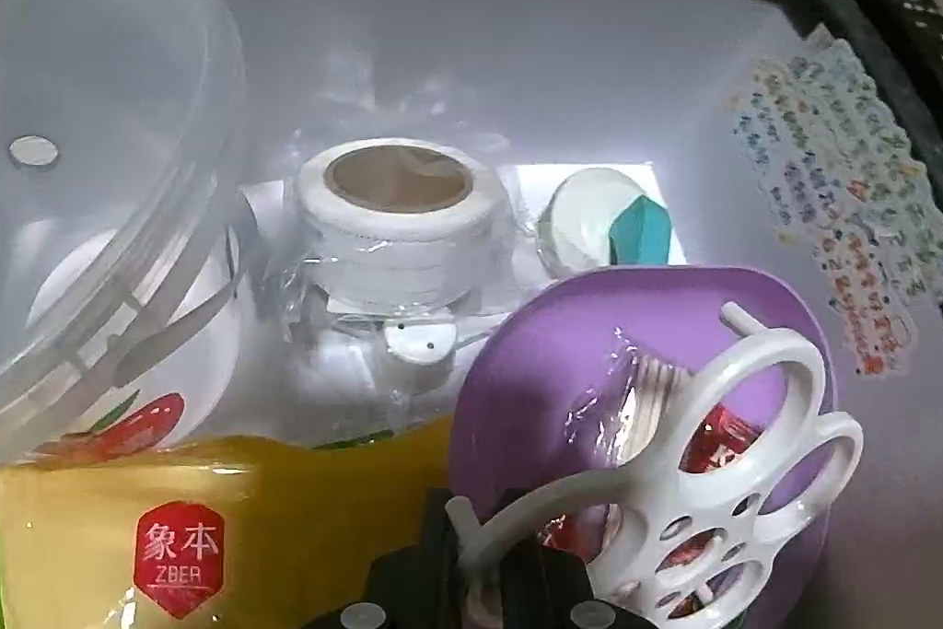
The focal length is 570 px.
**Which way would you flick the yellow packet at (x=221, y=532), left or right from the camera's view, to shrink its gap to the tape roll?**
right

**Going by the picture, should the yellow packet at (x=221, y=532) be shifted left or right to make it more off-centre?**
left

